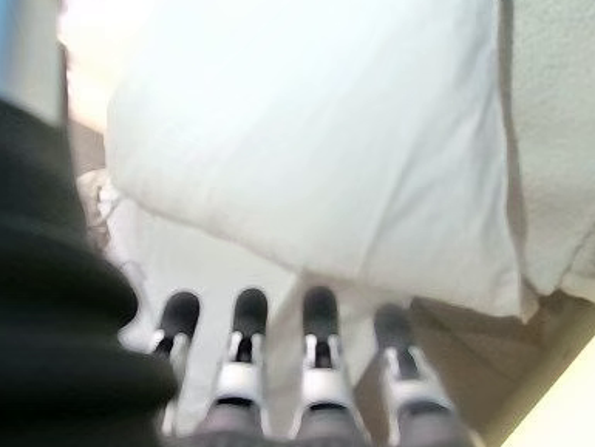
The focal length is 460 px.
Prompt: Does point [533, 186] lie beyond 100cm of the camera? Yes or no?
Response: No

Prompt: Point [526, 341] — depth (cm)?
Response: It's roughly 54.9cm from the lens.

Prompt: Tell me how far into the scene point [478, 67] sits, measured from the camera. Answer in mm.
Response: That's 487mm.

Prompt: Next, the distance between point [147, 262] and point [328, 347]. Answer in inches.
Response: Roughly 44.3in in a straight line.

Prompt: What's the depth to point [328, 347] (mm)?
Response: Around 169mm.

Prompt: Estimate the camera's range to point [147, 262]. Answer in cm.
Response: I'd say 121.3cm.

